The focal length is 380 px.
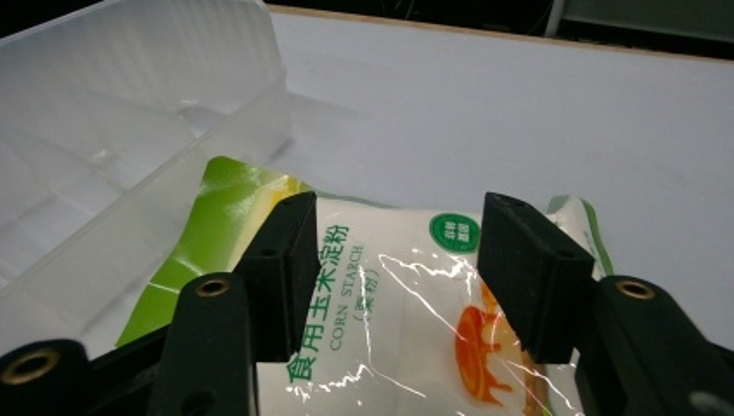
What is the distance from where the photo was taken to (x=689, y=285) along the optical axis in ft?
0.596

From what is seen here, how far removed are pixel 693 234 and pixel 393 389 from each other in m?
0.185

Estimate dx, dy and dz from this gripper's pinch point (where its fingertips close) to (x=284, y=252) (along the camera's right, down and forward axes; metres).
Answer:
(-0.025, 0.002, -0.039)

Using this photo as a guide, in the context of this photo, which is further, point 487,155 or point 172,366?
point 487,155

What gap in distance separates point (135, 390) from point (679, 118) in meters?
0.354

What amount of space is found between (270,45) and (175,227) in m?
0.133

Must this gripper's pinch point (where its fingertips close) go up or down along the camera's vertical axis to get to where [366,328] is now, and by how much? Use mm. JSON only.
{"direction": "down", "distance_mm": 43}

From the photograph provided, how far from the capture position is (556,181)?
0.780 ft

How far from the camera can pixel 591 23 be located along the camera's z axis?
147.4 cm

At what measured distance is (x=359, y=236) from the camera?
6.78 inches

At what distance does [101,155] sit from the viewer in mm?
283

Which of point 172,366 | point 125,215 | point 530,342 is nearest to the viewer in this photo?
point 172,366

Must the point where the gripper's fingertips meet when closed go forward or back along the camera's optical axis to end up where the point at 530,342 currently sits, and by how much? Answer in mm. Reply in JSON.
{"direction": "back", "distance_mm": 36}

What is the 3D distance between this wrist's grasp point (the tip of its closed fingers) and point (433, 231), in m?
0.064

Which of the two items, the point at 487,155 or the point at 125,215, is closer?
the point at 125,215

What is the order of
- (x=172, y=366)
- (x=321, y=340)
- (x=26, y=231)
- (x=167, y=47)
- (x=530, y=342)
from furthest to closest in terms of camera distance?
1. (x=167, y=47)
2. (x=26, y=231)
3. (x=321, y=340)
4. (x=530, y=342)
5. (x=172, y=366)

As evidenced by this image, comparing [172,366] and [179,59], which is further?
[179,59]

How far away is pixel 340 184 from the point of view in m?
0.247

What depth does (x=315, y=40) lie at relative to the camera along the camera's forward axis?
1.379 ft

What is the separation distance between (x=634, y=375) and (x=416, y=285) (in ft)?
0.359

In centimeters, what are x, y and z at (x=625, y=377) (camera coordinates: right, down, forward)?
(3.8, 2.5, 5.5)

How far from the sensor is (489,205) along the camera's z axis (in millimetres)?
95

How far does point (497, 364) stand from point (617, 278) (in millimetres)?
87

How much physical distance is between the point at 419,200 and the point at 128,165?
0.217m

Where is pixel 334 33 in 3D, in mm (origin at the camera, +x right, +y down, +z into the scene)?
(-36, -199, 430)

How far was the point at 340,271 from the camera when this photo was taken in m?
0.163

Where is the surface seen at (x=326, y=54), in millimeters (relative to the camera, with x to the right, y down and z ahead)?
(-42, -159, 391)
